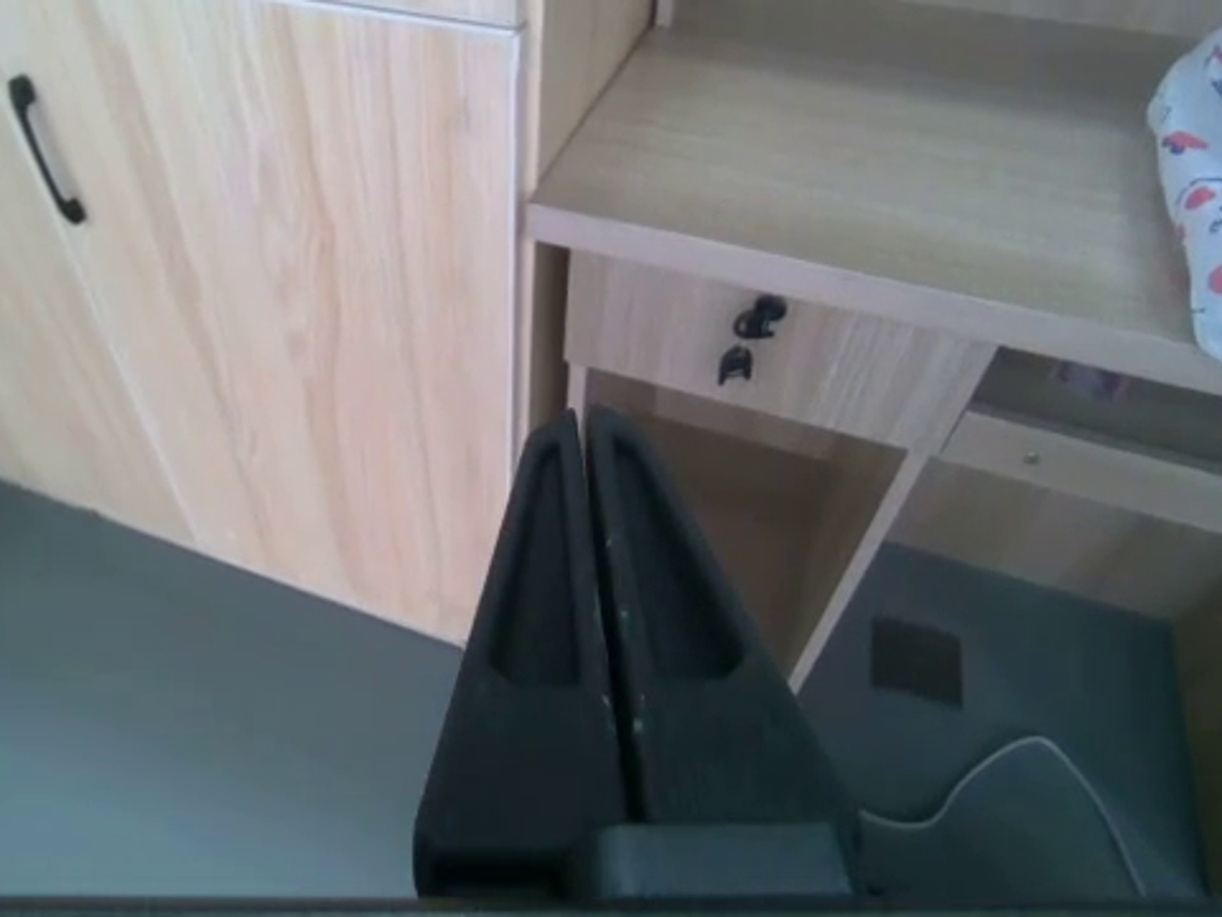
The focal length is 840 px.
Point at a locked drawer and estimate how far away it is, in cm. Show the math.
Position in the image: (841, 370)
Endpoints: (569, 306), (961, 399)
Span in the image = sqrt((961 - 569)^2 + (399 - 306)^2) = 403 px
Actual span: about 25.5 cm
Depth = focal length * actual span / span in the image = 840 * 25.5 / 403 = 53.2 cm
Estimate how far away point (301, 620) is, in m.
0.993
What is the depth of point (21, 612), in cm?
99.5
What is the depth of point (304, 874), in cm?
82.1
